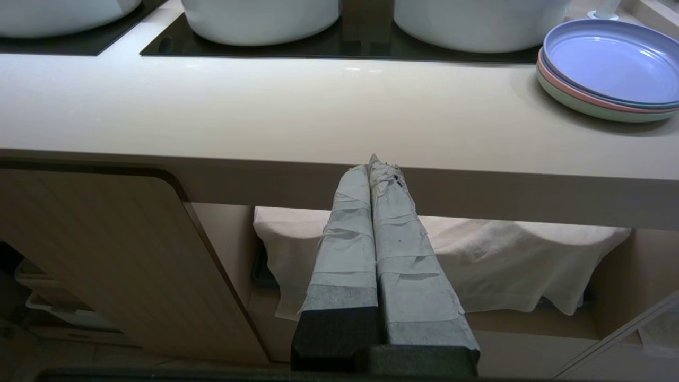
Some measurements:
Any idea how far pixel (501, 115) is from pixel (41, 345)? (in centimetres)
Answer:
154.4 cm.
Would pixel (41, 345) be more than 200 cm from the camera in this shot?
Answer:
No.
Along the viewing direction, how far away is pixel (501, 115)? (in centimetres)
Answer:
46.8 cm.
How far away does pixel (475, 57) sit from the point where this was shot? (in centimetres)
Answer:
59.0 cm.
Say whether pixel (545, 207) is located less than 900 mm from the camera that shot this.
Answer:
Yes.
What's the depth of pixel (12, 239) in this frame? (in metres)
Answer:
0.618 m.
